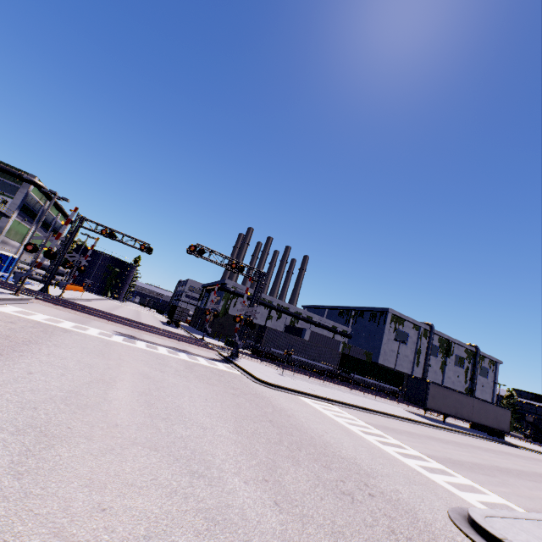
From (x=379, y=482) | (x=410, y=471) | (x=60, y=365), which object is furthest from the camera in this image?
(x=410, y=471)

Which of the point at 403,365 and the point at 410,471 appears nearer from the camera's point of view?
the point at 410,471

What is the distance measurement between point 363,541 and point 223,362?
1858 cm

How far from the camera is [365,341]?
2224 inches

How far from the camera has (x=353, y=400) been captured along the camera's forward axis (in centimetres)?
2262

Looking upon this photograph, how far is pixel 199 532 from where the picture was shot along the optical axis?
12.0ft

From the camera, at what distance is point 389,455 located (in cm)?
1049

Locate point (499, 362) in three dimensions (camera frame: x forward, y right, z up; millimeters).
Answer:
(68000, 57269, -22844)

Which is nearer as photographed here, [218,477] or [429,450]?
[218,477]

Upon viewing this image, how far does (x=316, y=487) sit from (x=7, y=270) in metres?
54.2

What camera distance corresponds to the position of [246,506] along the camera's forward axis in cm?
453

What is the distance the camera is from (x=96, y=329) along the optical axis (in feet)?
57.0

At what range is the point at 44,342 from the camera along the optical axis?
34.3 feet

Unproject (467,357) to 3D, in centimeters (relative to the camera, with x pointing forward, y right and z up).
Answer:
(6419, 4664, -2056)

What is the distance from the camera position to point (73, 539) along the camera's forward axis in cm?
298

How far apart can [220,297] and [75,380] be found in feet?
148

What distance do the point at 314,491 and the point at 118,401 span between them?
5.27 meters

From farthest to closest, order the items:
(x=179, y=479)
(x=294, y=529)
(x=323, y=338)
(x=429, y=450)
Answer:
(x=323, y=338), (x=429, y=450), (x=179, y=479), (x=294, y=529)

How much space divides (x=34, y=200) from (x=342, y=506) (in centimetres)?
5834

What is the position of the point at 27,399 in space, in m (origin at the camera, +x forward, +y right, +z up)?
(5.70, -5.12, -2.70)

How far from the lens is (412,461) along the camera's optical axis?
10633 mm

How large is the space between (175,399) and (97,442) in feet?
13.1

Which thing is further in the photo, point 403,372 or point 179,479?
point 403,372
